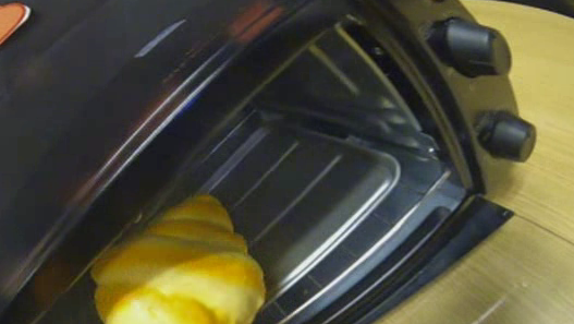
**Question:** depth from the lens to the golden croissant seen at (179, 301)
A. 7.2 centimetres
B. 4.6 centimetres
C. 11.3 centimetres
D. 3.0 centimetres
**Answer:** C

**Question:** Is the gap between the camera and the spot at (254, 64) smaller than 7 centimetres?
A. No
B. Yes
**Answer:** A

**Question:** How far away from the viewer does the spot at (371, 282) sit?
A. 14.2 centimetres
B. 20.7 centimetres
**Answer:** B

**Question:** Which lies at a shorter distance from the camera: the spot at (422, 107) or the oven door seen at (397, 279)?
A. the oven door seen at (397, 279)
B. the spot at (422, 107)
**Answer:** B

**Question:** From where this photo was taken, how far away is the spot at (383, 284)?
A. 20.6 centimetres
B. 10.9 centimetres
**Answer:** A

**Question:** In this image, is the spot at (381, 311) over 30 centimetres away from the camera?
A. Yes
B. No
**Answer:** B

